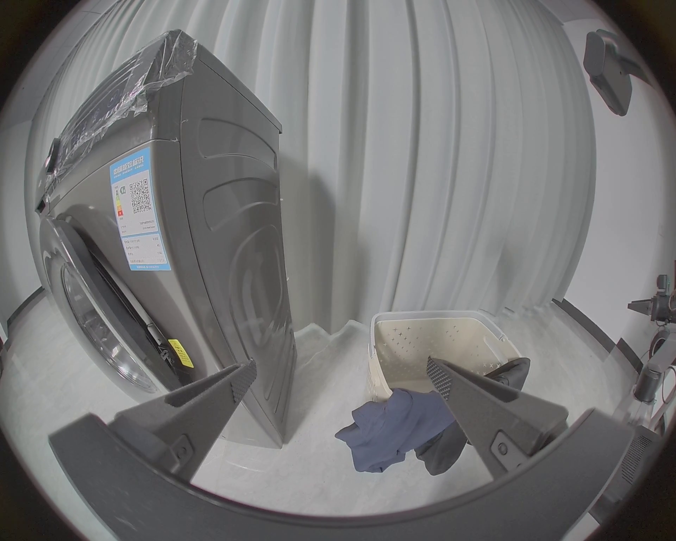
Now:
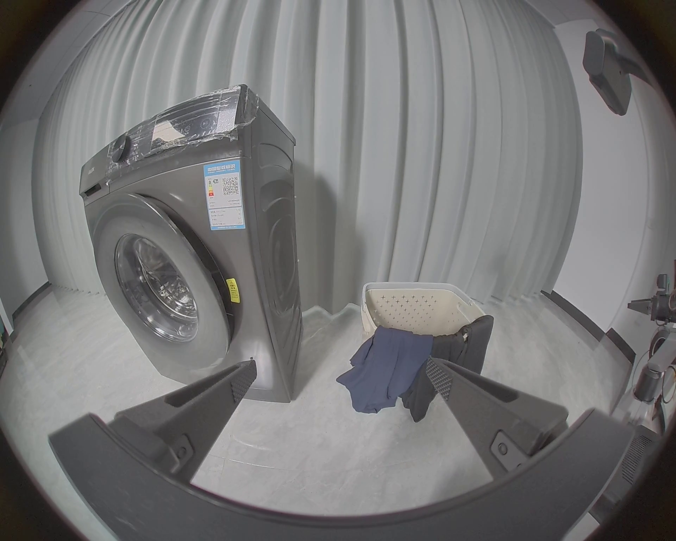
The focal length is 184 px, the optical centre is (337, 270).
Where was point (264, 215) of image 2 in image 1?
[214, 237]
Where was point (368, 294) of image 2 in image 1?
[377, 327]
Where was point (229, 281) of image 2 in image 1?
[173, 342]
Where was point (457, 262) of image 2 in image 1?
[472, 274]
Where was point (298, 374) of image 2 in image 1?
[291, 412]
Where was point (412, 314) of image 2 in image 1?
[426, 343]
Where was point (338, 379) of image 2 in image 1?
[338, 434]
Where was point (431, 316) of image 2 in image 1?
[448, 344]
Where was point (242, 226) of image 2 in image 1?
[166, 266]
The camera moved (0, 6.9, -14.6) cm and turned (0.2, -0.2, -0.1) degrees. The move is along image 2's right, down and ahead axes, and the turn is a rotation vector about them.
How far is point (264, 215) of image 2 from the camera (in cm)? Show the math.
Same point in image 1: (214, 237)
Lens distortion: too large to triangulate
Estimated depth ≈ 33.5 cm
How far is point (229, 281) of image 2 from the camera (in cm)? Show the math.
Same point in image 1: (173, 342)
Lens distortion: too large to triangulate
Estimated depth ≈ 31.9 cm
